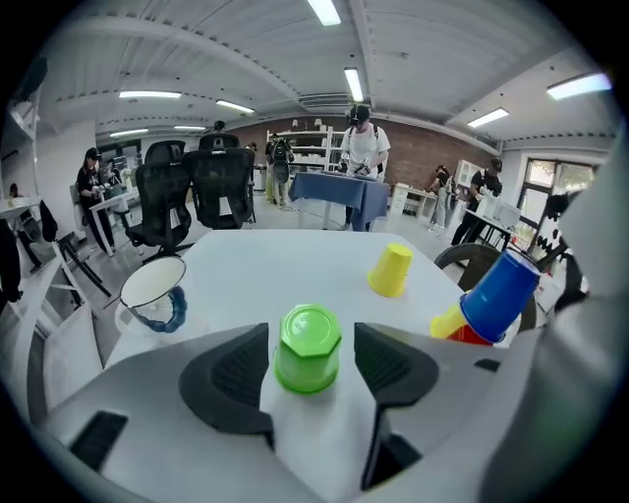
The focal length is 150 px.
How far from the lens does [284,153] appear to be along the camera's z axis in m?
2.549

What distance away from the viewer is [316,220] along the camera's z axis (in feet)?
8.289

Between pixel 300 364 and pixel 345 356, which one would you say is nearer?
pixel 300 364

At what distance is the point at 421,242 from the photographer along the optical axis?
7.296 feet

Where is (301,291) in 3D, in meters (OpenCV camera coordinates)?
(-0.019, 0.065, 0.238)

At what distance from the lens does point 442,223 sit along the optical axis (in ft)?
9.730

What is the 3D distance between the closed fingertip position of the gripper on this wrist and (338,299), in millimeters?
126

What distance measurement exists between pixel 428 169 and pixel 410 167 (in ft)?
1.827

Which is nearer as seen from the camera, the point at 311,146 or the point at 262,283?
the point at 262,283

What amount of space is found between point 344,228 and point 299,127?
366.0cm

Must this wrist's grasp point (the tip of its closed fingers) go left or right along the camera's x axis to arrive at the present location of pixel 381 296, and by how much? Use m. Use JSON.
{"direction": "right", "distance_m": 0.112}

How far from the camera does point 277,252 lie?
1.075 feet

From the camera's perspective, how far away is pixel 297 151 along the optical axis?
3.957 m

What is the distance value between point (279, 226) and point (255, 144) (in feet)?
11.491

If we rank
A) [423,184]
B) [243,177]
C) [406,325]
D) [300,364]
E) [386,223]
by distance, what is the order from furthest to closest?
[423,184]
[386,223]
[243,177]
[406,325]
[300,364]

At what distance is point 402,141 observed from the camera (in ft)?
10.411

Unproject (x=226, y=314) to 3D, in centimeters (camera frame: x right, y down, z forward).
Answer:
(-12.1, 8.9, 18.2)

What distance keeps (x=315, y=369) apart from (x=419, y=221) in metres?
4.364

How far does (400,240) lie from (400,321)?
1.061ft

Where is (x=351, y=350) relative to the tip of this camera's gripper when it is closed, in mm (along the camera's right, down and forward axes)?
(39, 67, 48)

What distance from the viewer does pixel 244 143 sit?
4459 mm

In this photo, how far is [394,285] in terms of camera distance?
0.231 meters

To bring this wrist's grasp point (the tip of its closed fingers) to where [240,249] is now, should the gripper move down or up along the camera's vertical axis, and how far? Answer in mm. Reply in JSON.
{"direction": "up", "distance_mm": 59}

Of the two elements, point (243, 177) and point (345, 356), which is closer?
point (345, 356)

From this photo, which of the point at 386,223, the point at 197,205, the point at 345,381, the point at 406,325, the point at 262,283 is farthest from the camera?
the point at 386,223

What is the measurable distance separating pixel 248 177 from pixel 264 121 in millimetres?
4913

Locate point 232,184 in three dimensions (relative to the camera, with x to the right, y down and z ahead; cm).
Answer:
(-64.9, -54.5, 105.5)
